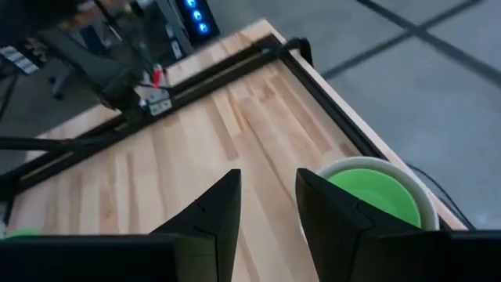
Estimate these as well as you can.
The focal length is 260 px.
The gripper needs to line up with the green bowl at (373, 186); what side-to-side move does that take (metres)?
right by 0.155 metres

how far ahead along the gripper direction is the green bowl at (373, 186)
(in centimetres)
~20.4 centimetres

